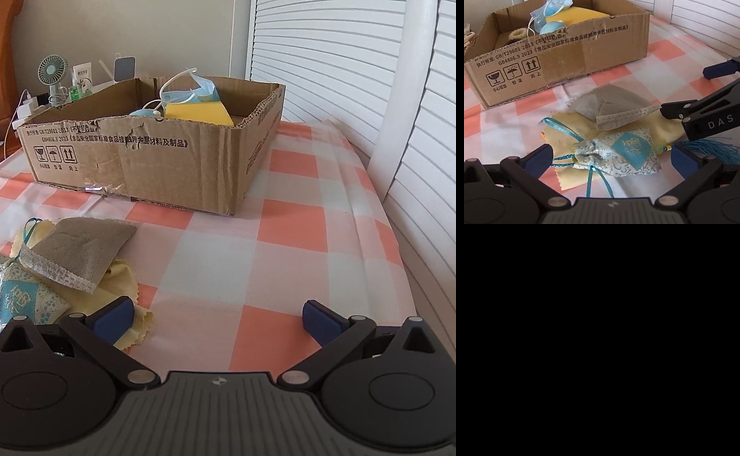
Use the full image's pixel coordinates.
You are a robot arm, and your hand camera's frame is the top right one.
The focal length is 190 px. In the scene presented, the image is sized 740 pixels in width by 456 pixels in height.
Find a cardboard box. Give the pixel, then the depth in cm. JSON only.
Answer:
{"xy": [564, 58], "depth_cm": 22.3}

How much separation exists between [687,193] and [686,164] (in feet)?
0.160

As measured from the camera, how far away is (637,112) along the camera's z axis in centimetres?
17.7

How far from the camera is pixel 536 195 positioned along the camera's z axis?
0.213 ft

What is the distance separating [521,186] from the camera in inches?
2.77

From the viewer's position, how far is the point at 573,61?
230mm

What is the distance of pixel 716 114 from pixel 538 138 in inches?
6.79

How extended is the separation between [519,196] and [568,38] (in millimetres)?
186

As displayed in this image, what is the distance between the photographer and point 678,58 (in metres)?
0.280

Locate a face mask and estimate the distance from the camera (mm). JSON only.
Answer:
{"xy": [551, 8], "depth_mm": 319}

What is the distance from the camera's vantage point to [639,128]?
0.179m

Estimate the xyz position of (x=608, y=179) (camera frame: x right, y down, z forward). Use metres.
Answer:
(0.005, 0.060, 0.159)

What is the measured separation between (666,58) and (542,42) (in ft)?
0.627

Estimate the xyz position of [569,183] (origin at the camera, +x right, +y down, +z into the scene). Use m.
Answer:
(-0.028, 0.061, 0.154)

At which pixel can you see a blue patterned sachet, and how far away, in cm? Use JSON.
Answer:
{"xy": [627, 155], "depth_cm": 15.0}

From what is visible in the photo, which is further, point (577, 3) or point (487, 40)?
point (577, 3)

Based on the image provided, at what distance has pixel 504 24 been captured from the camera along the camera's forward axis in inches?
14.12

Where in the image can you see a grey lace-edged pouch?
(612, 109)

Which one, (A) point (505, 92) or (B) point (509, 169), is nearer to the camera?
(B) point (509, 169)

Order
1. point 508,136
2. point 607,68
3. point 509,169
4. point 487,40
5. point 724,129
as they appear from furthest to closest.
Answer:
point 487,40
point 607,68
point 508,136
point 724,129
point 509,169

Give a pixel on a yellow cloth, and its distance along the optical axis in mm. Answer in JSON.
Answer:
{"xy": [574, 124], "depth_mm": 184}

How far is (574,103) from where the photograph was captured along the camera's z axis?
0.673ft
